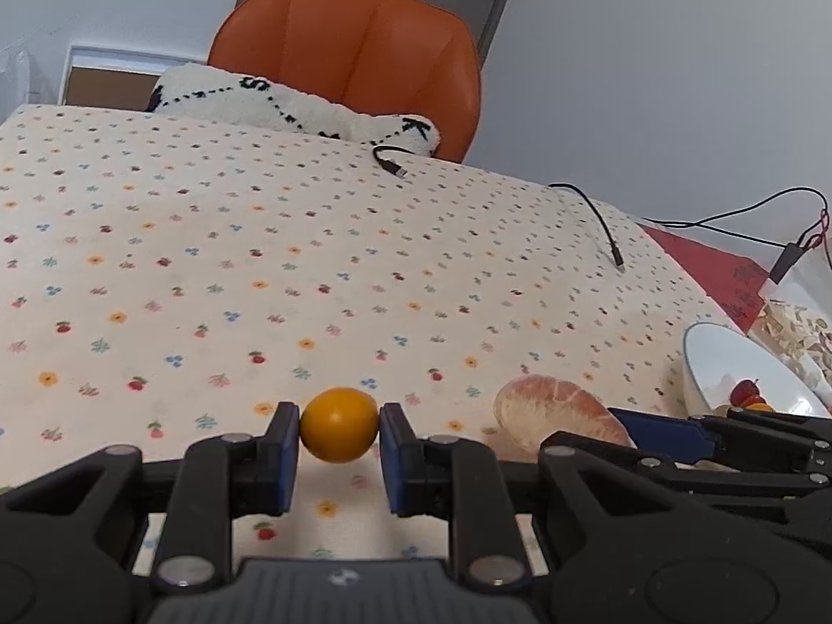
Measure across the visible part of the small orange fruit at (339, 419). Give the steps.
Real size ≈ 2.2 cm
Opposite edges: (339, 387), (339, 463)
Size in pixels = 463 - 387 = 76 px
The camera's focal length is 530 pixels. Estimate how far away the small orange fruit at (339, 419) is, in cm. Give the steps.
Distance = focal length × real size / size in pixels = 530 × 2.2 / 76 = 15.3 cm
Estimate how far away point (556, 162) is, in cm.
137.8
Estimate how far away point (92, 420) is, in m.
0.18
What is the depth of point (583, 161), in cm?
127.9
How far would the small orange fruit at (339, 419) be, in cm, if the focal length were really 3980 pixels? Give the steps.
Distance = focal length × real size / size in pixels = 3980 × 2.2 / 76 = 115.2 cm
